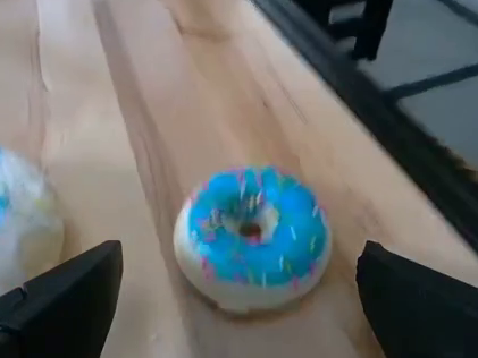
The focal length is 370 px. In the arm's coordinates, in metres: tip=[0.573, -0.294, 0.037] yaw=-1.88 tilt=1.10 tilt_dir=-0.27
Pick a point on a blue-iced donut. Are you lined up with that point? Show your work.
Blue-iced donut: at (252, 230)
Going straight down, the gripper lands at: (245, 262)
Gap right in the picture ~ 0.002 m
Gap up in the picture ~ 0.010 m
Picture right, in the arm's axes = (cos(yaw), sin(yaw)) = (cos(-1.88), sin(-1.88)) = (-0.304, -0.953)
Picture up, in the arm's axes = (-sin(yaw), cos(yaw)) = (0.953, -0.304)
Move = gap right * picture right + gap up * picture up = 0.002 * (-0.304, -0.953) + 0.010 * (0.953, -0.304) = (0.009, -0.005) m
New position = tip + move = (0.573, -0.294) + (0.009, -0.005) = (0.582, -0.299) m
Distance to move = sqrt(0.009**2 + (-0.005)**2) = 0.010 m
Lined up (within 0.02 m)? 0.010 < 0.02, so yes
